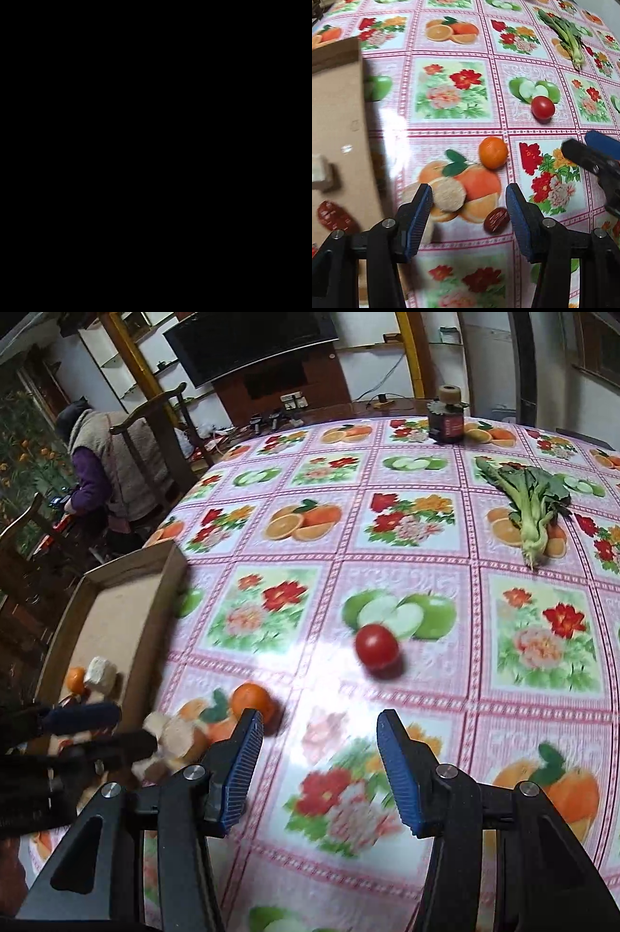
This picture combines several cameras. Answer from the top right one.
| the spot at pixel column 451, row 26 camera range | 251 millimetres. |
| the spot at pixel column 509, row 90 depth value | 232 millimetres. |
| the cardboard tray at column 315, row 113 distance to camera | 170 millimetres. |
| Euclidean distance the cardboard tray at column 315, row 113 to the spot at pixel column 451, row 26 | 250 millimetres. |
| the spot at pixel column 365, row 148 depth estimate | 180 millimetres. |
